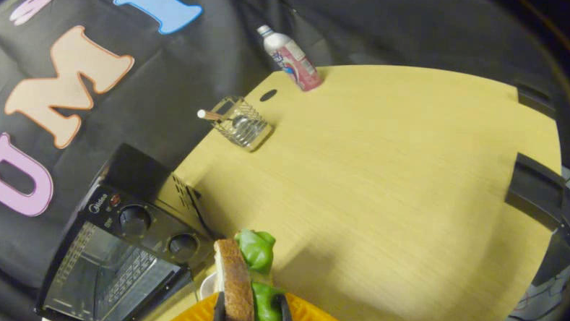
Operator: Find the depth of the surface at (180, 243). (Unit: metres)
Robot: Depth: 0.24 m.
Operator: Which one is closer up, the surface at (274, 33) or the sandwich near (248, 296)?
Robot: That would be the sandwich near (248, 296).
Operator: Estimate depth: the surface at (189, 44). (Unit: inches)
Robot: Around 24 in.
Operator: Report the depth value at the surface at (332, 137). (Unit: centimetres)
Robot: Roughly 35 cm.
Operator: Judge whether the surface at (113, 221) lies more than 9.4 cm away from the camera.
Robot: yes
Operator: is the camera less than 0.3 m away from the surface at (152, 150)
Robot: no
